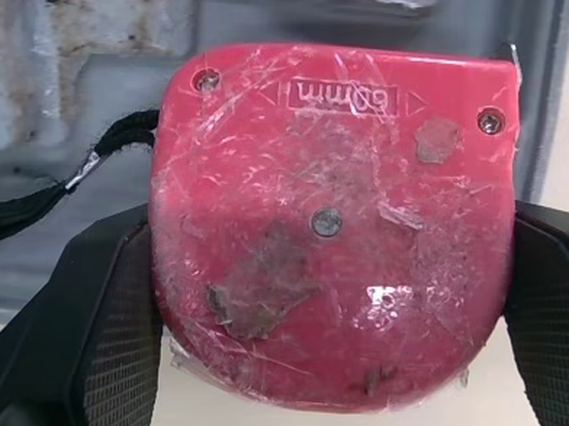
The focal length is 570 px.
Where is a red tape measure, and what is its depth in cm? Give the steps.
Position in the image: (334, 251)
Edges: (149, 217), (511, 239)
Size in the image = sqrt((511 - 149)^2 + (239 - 217)^2) = 363 px
True size ≈ 5.5 cm
Depth = focal length * true size / size in the image = 570 * 5.5 / 363 = 8.6 cm
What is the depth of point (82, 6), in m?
0.108
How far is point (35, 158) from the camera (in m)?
0.113
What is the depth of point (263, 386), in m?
0.080
